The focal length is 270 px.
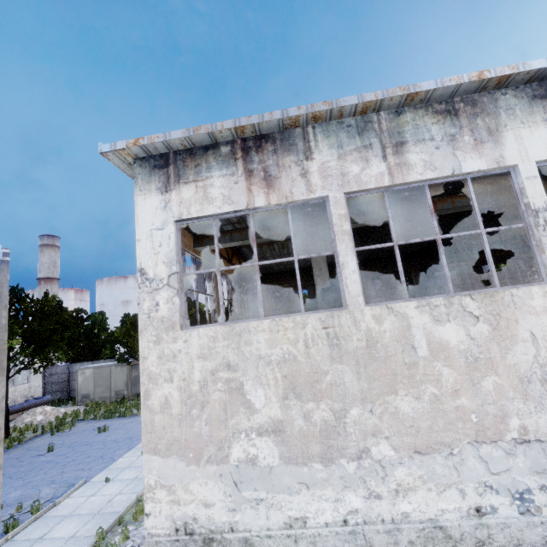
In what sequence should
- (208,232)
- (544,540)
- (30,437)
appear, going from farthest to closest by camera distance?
(30,437) > (208,232) > (544,540)

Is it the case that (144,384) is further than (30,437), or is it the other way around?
(30,437)

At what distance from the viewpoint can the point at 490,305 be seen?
18.1 ft

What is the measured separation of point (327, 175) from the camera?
21.0ft

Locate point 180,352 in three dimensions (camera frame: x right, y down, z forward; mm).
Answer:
(-2064, 1759, 6086)

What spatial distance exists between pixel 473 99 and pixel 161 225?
7880 mm

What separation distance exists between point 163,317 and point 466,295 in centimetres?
653

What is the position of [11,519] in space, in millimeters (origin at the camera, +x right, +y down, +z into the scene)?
(-8725, 8184, 9109)

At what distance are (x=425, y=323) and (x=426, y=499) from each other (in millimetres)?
3236

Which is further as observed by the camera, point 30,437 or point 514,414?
point 30,437

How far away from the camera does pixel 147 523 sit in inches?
219

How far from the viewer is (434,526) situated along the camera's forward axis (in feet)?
16.4

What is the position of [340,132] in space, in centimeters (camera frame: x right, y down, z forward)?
(161, -339, 655)

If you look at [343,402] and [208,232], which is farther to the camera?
[208,232]

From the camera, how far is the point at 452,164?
20.0 feet

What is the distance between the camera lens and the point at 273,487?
5418 millimetres

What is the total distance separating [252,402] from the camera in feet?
18.8

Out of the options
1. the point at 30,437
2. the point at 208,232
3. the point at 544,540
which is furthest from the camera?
the point at 30,437

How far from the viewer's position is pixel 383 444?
5.33m

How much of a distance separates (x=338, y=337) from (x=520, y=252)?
72.3ft

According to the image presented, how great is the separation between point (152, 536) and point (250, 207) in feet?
23.6

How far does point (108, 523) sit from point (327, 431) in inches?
314

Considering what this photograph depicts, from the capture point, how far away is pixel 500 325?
17.9 ft
